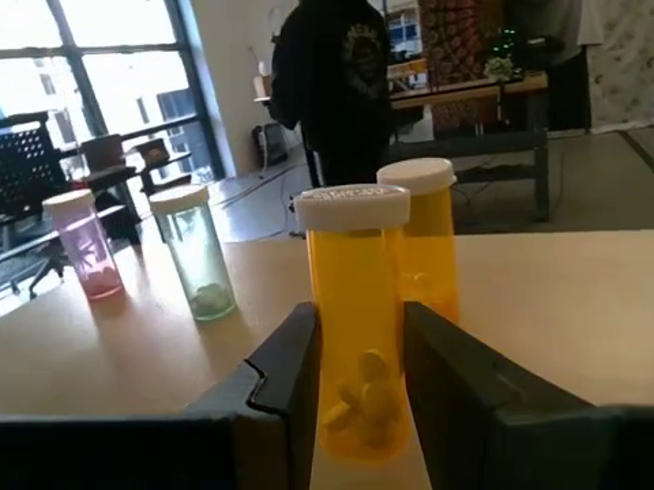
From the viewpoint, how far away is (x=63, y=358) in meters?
0.206

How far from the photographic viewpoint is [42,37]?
142.31 inches

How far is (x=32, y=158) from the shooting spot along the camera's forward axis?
1.964 meters

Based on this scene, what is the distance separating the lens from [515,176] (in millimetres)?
2826

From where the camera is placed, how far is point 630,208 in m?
2.609

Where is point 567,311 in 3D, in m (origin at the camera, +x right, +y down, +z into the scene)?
(0.093, 0.026, 0.172)

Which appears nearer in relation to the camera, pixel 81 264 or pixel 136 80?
pixel 81 264

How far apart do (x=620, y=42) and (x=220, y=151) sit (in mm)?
4144

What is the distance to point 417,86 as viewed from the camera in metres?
2.952

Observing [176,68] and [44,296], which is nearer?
[44,296]

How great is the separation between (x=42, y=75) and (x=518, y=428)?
450.8 cm

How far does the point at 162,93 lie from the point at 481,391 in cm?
524.0

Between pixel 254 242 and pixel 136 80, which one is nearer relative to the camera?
pixel 254 242

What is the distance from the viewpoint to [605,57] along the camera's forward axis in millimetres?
3924

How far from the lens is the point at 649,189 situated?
281.9cm

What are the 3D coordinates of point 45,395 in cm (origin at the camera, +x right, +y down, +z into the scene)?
(-11.6, 6.2, 17.9)
